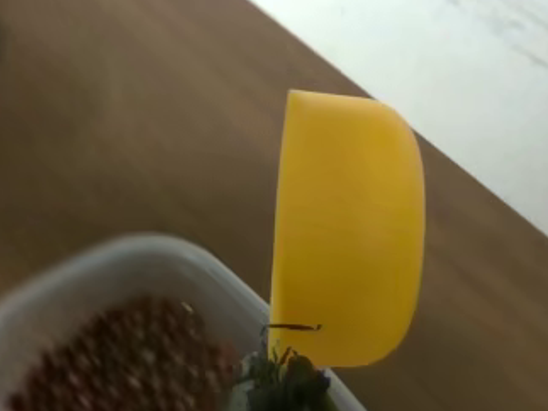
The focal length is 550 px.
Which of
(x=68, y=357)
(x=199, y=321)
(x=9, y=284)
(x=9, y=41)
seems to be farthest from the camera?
(x=9, y=41)

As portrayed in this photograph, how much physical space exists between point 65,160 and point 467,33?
31.7 cm

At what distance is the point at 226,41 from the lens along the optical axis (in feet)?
1.673

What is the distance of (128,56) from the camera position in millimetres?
452

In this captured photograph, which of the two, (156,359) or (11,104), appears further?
(11,104)

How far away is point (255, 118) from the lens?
44.9 centimetres

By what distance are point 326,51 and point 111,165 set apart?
258 millimetres

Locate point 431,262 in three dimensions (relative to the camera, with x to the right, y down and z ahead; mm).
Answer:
(115, 41, 402)

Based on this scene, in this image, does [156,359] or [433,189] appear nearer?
[156,359]

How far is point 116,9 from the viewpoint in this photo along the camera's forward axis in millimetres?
493

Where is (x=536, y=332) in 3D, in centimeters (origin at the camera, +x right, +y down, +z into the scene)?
(18.5, 8.9, 38.7)

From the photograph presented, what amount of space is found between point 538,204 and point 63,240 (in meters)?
0.365

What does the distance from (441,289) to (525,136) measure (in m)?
0.148

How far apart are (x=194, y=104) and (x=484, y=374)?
0.286 meters

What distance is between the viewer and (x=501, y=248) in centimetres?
43.4

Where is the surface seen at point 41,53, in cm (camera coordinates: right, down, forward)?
(-18.0, -11.8, 42.4)

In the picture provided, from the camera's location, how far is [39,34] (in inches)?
17.26

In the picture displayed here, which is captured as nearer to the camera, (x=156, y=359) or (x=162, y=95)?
(x=156, y=359)

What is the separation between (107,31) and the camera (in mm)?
467

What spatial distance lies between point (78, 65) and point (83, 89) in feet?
0.094

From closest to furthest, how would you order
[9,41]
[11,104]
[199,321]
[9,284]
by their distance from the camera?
1. [199,321]
2. [9,284]
3. [11,104]
4. [9,41]

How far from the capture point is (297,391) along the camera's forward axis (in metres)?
0.078

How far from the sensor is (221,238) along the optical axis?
35.9 cm
